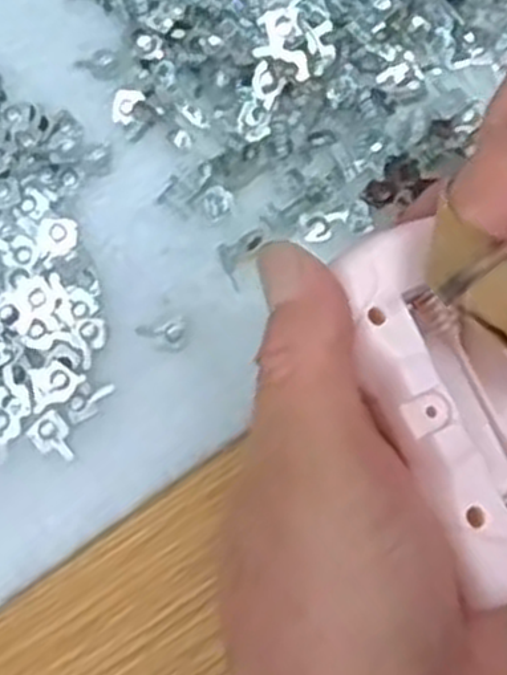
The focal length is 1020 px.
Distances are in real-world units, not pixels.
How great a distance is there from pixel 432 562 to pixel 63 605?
115 millimetres

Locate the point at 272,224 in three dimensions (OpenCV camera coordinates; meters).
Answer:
(0.006, -0.033, 0.292)

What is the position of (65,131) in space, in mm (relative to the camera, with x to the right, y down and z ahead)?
(-57, -62, 305)

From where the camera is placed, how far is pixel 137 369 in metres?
0.289

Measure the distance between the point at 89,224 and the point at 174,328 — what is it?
40 mm

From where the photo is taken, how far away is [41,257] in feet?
0.967

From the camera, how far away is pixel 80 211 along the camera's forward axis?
0.299 meters

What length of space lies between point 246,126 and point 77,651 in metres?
0.150

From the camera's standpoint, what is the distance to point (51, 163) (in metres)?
0.302

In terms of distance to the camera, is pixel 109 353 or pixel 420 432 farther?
pixel 109 353

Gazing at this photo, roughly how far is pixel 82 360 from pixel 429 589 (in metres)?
0.123

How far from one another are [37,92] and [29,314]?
0.071m

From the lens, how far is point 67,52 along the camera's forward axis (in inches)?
12.24

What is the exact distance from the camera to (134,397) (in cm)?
28.8

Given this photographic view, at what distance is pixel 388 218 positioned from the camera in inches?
11.57

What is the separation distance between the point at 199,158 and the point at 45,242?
5.1 centimetres

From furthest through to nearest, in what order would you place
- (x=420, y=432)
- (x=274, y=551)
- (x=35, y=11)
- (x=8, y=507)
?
(x=35, y=11), (x=8, y=507), (x=420, y=432), (x=274, y=551)

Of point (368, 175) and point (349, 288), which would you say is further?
point (368, 175)

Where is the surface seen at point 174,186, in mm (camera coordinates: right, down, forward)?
(-23, -44, 297)

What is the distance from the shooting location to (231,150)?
29.7cm

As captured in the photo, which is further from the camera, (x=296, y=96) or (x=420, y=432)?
(x=296, y=96)

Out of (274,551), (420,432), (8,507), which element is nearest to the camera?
(274,551)

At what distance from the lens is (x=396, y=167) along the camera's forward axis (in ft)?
0.944
